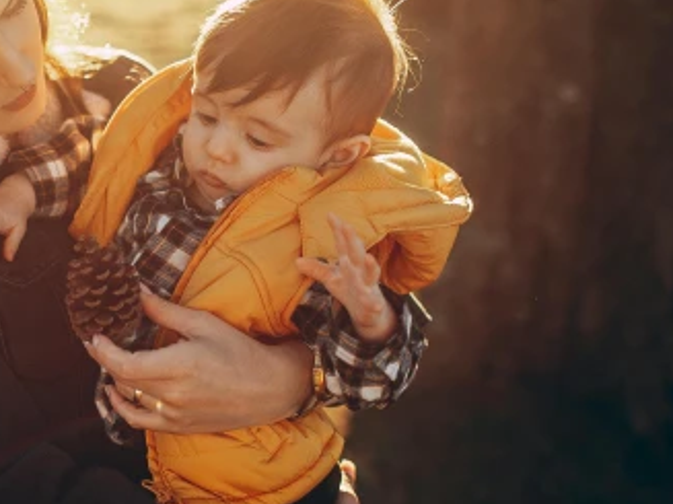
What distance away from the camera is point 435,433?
13.8 ft

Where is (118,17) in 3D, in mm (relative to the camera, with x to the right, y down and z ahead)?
(-1770, -1918, 8553)

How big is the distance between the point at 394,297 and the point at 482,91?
236 centimetres

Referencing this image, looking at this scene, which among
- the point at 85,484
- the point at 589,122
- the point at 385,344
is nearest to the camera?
the point at 85,484

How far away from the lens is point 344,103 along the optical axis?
185 cm

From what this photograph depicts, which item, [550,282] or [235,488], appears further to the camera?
[550,282]

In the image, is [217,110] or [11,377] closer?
[11,377]

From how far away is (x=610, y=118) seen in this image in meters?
3.99

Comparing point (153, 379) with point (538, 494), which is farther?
point (538, 494)

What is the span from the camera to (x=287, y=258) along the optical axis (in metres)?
1.73

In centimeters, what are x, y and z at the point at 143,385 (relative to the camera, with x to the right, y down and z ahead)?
(-28, 19, 154)

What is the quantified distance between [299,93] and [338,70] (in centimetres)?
8

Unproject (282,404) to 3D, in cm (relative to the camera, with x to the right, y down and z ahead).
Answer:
(-9, 24, 169)

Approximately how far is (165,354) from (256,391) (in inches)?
6.8

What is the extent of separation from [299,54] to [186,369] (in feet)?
1.88

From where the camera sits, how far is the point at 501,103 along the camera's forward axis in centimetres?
404

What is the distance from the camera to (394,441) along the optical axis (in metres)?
4.18

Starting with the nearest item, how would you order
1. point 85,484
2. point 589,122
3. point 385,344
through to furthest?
point 85,484
point 385,344
point 589,122

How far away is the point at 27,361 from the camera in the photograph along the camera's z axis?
1601mm

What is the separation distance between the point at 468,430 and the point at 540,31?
1.50 metres

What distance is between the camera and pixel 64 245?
1767mm

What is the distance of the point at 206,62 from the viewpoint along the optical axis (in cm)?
182

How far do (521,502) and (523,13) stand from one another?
172cm
